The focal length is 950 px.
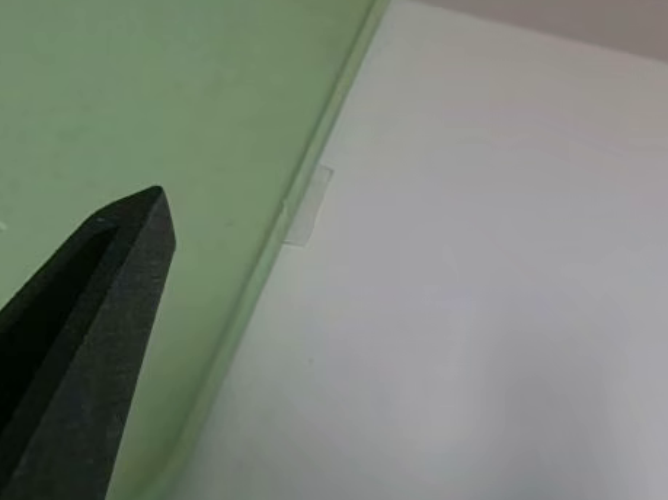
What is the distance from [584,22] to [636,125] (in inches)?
1.99

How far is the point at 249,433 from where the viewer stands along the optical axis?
0.250 metres

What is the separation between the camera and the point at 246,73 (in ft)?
1.050

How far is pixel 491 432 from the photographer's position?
0.248 metres

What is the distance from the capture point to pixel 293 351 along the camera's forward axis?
0.264 m

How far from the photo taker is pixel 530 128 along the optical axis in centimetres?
30.8

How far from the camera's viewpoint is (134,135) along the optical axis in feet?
1.003

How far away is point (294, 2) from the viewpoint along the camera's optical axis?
1.111 ft

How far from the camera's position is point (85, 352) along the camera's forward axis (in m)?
0.093

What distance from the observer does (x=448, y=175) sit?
298 millimetres

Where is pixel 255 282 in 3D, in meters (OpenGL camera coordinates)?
(-0.021, -0.009, -0.272)

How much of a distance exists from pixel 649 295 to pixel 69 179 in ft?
0.582

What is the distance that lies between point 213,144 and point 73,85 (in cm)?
5.2

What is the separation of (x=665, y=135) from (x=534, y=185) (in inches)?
2.04

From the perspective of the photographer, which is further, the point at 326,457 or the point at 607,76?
the point at 607,76

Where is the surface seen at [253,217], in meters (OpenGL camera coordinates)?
(-0.023, 0.010, -0.288)

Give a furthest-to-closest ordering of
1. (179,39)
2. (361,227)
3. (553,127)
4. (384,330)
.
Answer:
(179,39) > (553,127) > (361,227) > (384,330)

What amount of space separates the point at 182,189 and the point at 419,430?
105 mm

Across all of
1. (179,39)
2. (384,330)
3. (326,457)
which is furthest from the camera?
(179,39)

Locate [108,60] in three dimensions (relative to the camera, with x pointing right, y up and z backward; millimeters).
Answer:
(-73, 63, -324)

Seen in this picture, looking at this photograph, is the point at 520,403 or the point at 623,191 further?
the point at 623,191

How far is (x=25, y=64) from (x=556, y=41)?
0.591 ft

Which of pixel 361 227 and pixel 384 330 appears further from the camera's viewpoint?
pixel 361 227
